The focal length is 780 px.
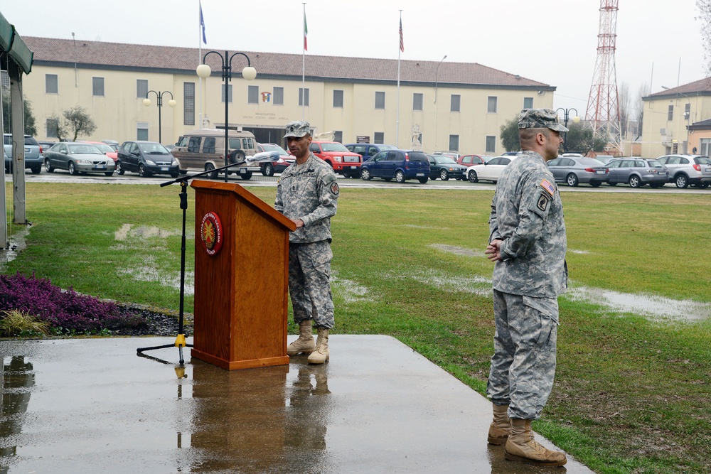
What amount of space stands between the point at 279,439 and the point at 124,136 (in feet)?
222

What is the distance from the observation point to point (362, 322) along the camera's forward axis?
7.75 metres

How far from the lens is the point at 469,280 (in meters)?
10.5

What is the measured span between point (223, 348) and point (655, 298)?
6.26 metres

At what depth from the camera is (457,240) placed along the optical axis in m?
15.2

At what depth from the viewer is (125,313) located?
289 inches

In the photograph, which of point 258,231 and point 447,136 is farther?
point 447,136

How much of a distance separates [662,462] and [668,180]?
123 ft

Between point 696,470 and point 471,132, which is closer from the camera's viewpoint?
point 696,470

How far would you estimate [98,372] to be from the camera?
17.6ft

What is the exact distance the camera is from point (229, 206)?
5.22 metres

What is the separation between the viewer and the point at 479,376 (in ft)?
19.5

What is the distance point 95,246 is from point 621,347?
339 inches

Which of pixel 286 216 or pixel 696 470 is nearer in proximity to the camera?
pixel 696 470

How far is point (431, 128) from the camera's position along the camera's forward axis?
7275 centimetres

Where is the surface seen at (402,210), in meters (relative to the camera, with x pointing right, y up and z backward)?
(1.33, 0.74, -21.86)

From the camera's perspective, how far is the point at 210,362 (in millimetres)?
5578

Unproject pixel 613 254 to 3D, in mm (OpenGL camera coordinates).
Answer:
(4535, -299, -13672)

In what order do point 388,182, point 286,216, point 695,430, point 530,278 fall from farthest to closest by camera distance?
point 388,182 → point 286,216 → point 695,430 → point 530,278

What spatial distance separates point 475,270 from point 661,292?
102 inches

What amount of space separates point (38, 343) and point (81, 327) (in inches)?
26.4

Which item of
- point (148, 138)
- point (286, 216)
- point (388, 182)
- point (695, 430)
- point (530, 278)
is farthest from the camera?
point (148, 138)

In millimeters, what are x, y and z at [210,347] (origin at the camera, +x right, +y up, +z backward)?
(-1034, -787, -5566)
